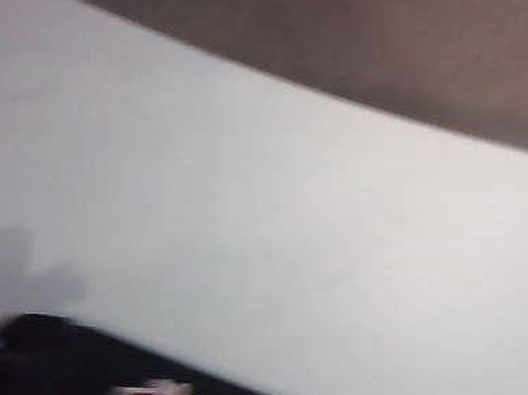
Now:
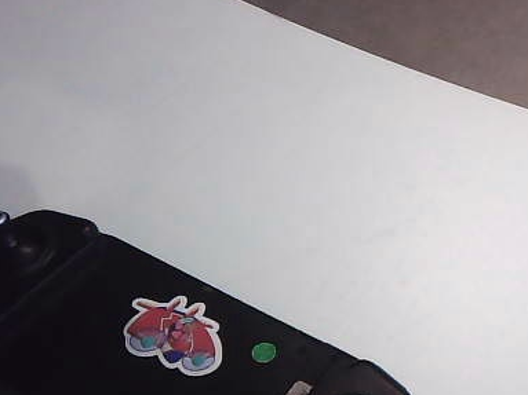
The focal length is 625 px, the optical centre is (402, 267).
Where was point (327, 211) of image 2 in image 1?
[280, 264]
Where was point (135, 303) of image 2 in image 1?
[122, 392]
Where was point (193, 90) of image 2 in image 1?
[134, 147]
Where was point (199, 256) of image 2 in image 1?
[168, 325]
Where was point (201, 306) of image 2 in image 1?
[180, 386]
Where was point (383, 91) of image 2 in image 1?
[318, 130]
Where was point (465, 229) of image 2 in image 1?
[407, 268]
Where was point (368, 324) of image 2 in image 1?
[330, 373]
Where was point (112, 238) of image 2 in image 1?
[87, 329]
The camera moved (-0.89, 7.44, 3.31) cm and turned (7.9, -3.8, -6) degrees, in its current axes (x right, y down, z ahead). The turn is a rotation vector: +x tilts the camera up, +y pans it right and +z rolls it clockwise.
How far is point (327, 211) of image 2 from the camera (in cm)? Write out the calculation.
Same point in image 1: (280, 264)
Lens distortion: small
Without the rotation = (280, 264) rotated by (-7.9, 3.8, 6) degrees = (318, 340)
Disparity in y = 340 - 211 = 129 px
Pixels from centre = 340 - 267 = 73 px
Depth = (focal length * move down - pixels from centre * move ahead) / disparity = (625 * 7.44 - 73 * 3.31) / 129 = (4650 - 241.63) / 129 = 4408.37 / 129 = 34.2 cm
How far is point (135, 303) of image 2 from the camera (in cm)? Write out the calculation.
Same point in image 1: (122, 392)
Lens distortion: small
Without the rotation = (122, 392) rotated by (-7.9, 3.8, 6) degrees = (146, 451)
Disparity in y = 451 - 303 = 148 px
Pixels from centre = 451 - 267 = 184 px
Depth = (focal length * move down - pixels from centre * move ahead) / disparity = (625 * 7.44 - 184 * 3.31) / 148 = (4650 - 609.04) / 148 = 4040.96 / 148 = 27.3 cm
